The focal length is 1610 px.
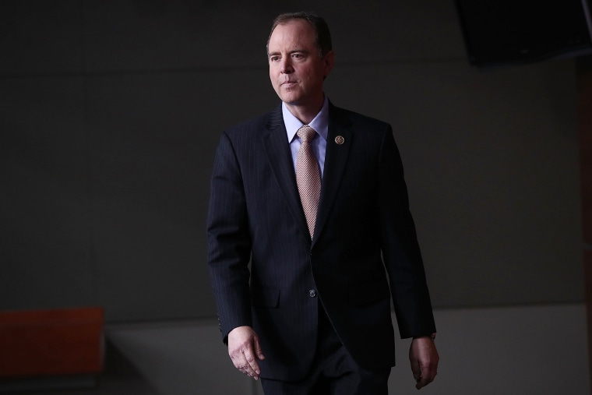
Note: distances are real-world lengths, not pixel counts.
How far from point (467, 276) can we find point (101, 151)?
2.18 metres

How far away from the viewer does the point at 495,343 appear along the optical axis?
29.9 ft

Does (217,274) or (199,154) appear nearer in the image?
(217,274)

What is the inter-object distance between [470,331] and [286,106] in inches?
197

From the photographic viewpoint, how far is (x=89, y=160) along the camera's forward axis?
29.3 feet

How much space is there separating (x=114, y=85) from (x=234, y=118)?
0.70m

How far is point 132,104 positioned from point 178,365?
4.87ft

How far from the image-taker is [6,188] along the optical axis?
892 centimetres

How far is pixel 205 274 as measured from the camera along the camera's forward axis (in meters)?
9.02

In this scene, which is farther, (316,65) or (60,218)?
(60,218)

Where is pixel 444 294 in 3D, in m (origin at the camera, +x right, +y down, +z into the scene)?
(0.84, 0.55, 9.12)

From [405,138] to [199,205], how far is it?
1.22 metres

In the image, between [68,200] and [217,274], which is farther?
[68,200]

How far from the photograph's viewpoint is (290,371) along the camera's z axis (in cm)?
406

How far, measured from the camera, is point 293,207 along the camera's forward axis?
407 cm

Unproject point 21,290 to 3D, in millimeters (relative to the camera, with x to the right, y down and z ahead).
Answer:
(-1532, 521, 8953)

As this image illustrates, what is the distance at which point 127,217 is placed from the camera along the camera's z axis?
8.96m

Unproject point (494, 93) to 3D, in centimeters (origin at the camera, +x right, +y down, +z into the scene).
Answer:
(112, -59, 907)

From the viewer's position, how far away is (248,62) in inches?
352

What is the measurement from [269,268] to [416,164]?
498 cm

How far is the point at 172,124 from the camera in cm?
894
